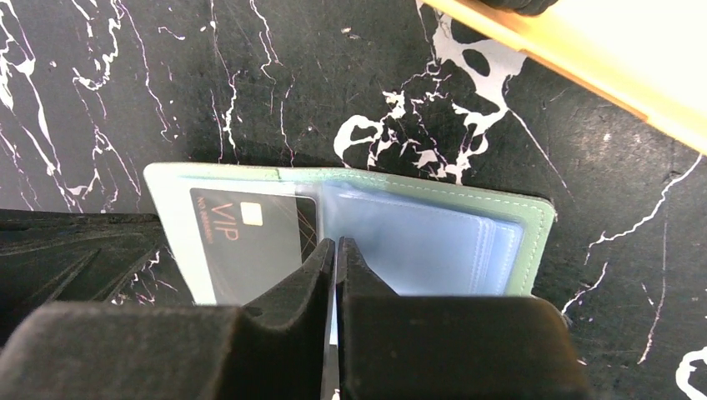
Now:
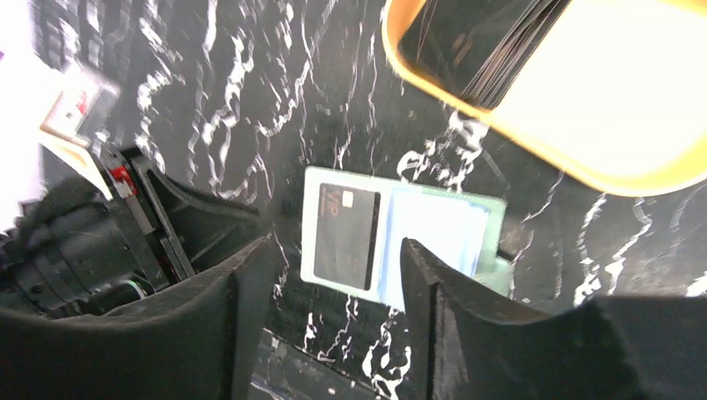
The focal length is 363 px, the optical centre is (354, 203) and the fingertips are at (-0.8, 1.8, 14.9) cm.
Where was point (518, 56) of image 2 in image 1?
out of view
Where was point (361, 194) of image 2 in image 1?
[274, 203]
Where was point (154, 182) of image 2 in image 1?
out of view
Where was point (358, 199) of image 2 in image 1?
[270, 212]
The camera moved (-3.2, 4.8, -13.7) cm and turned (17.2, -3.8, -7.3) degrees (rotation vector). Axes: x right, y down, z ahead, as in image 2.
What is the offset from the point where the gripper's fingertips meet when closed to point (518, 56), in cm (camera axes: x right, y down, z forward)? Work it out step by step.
Match in image 1: out of view, so can't triangulate
Depth by eye ≈ 22.0 cm
Right of the camera ≈ 10.1 cm
Down from the camera ≈ -9.1 cm
Offset = (right, down, depth) - fingertips = (10.1, -9.1, 22.0) - (-0.8, 1.8, 14.9) = (10.9, -10.9, 7.1) cm
Is that point where the fingertips would close? no
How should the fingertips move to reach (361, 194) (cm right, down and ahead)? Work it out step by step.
Match in image 1: (274, 203)
Lens distortion: small
Corrected for the turn = (274, 203) rotated by (-17.2, 3.8, 7.3) degrees = (290, 305)
Parallax in y = 305 - 194 = 111 px
Pixels from centre = 305 - 203 = 102 px
Depth = (focal length · move down - pixels from centre · move ahead) / parallax = (363 · 4.8 - 102 · (-13.7)) / 111 = (1742.4 - (-1397.4)) / 111 = 3139.8 / 111 = 28.3 cm
Right of the camera = (x - centre x) · depth / focal length = (361 - 354) · 28.3 / 363 = 0.5 cm
Down from the camera = (y - centre y) · depth / focal length = (194 - 203) · 28.3 / 363 = -0.7 cm
Offset = (right, down, depth) - fingertips = (0.5, -0.7, 28.3) - (-0.8, 1.8, 14.9) = (1.3, -2.5, 13.4) cm
Is that point where the fingertips would close? no
